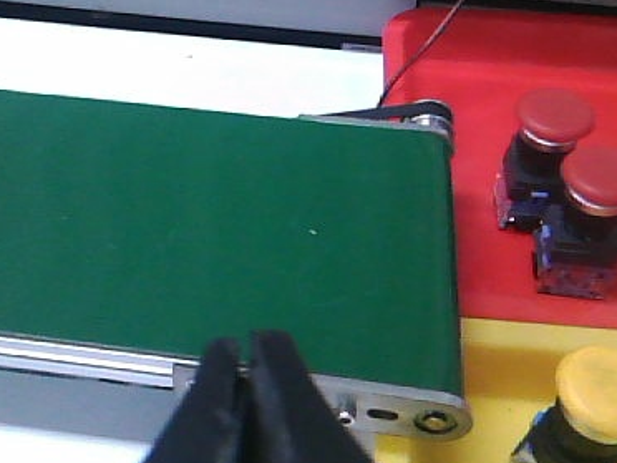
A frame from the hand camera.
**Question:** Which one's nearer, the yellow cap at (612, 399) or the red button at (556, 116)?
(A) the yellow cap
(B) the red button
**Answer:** (A)

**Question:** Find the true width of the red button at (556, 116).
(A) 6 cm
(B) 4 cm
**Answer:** (B)

